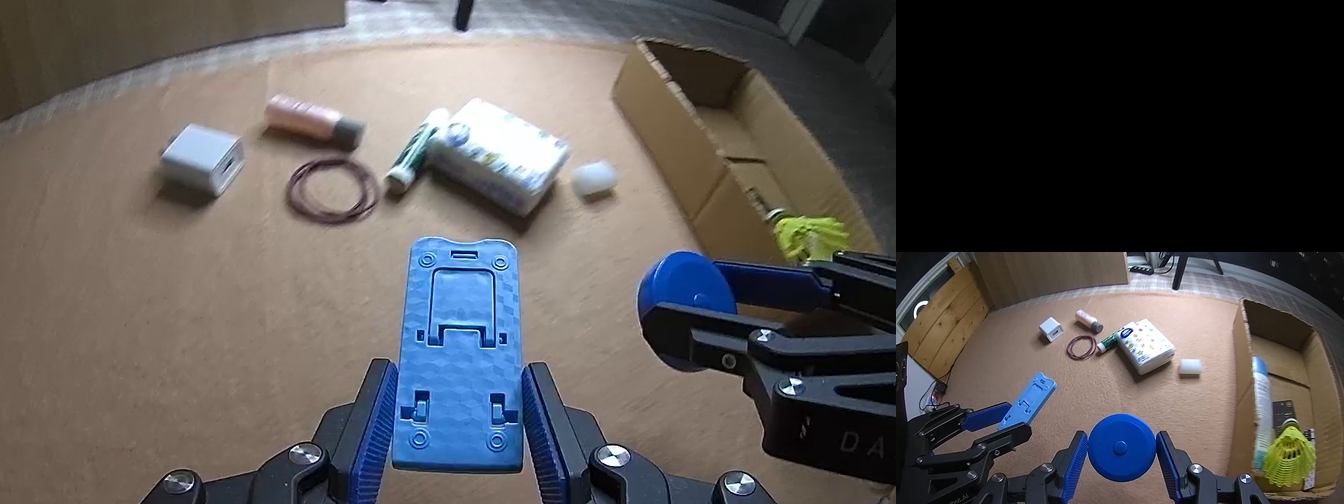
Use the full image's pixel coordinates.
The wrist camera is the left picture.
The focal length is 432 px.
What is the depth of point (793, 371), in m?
0.09
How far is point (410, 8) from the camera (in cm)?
40.8
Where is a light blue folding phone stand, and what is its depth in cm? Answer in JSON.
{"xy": [460, 340], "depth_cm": 12.7}
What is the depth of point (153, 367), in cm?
18.0
